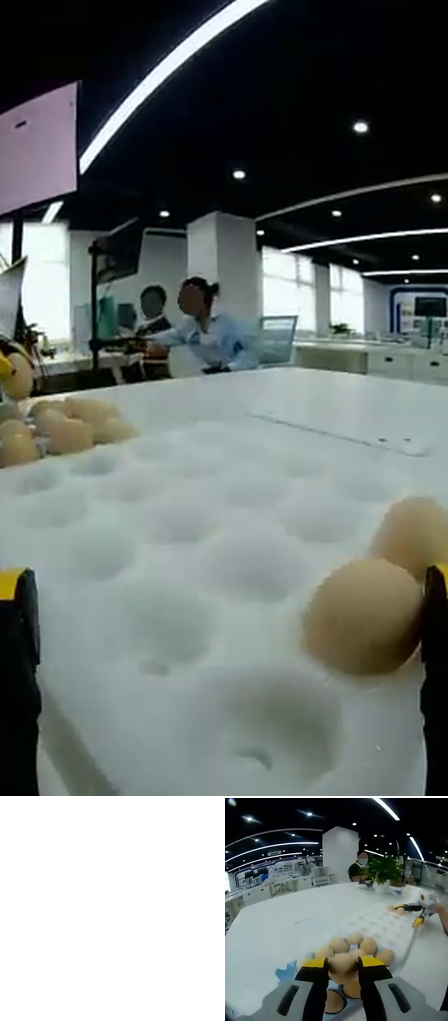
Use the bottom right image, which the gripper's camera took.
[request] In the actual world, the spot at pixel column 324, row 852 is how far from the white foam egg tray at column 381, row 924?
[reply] 4016mm
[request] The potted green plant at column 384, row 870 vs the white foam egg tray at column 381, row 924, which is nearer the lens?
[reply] the white foam egg tray
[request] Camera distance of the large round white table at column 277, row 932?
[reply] 335mm
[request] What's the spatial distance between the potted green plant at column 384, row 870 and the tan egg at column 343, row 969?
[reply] 763mm
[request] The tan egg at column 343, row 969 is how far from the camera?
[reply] 92mm
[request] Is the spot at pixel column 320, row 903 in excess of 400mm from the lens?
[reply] yes
